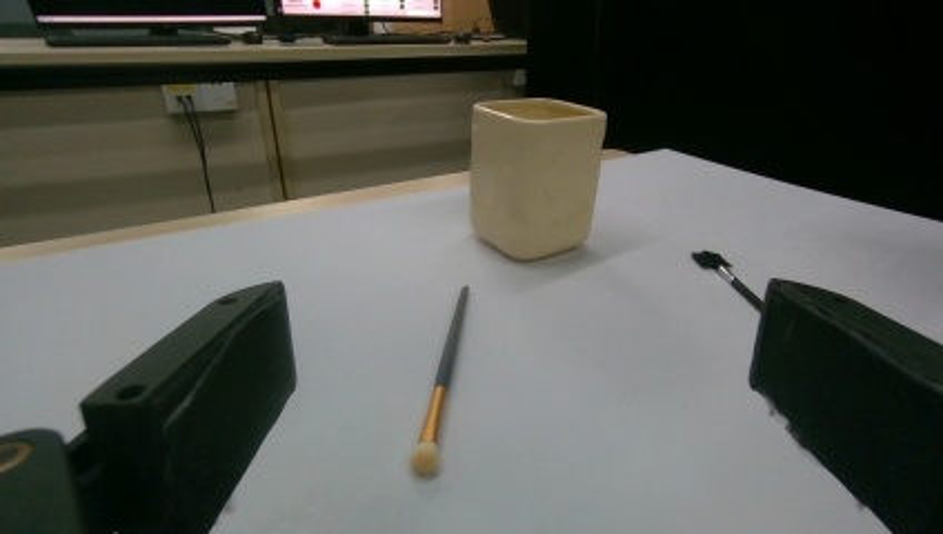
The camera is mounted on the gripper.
Q1. Set the gripper width for the beige square cup: how wide is it (cm)? Round it.
A1. 10cm

